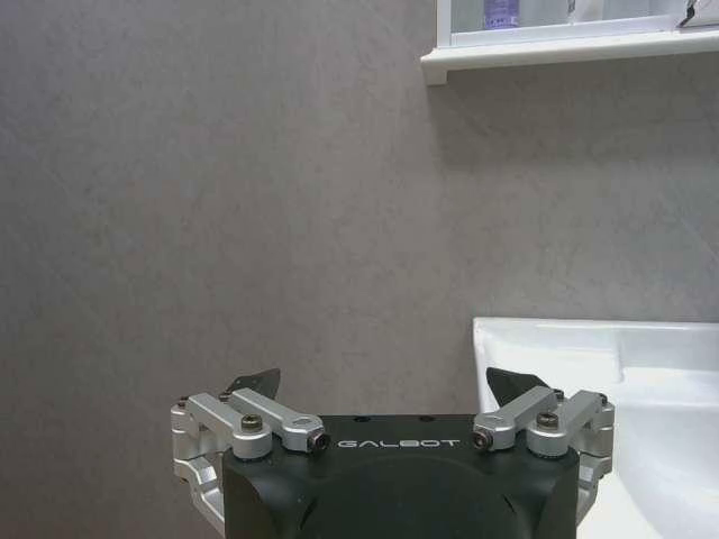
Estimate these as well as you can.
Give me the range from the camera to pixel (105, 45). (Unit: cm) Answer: ~21.7 centimetres
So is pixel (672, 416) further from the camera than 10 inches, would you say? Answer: no
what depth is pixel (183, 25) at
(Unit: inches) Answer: ~8.1 inches
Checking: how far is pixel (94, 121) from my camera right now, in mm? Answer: ~226 millimetres
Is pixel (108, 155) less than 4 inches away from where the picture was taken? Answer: no
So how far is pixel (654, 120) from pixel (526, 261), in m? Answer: ~0.075 metres
